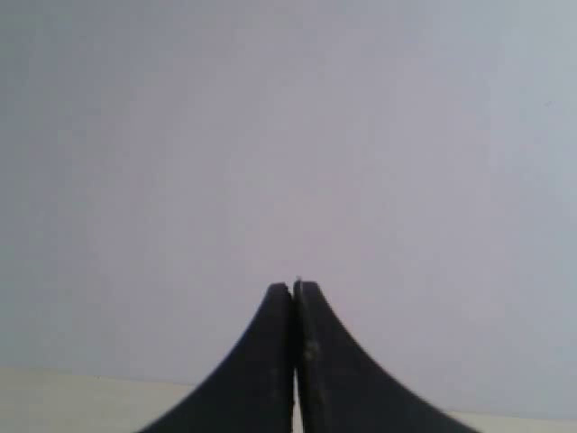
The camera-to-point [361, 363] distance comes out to 7.7 centimetres.
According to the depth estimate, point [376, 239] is 61.6 centimetres from the camera.
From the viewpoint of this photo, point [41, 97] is 59.6 centimetres away.
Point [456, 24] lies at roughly 55.7 centimetres from the camera.
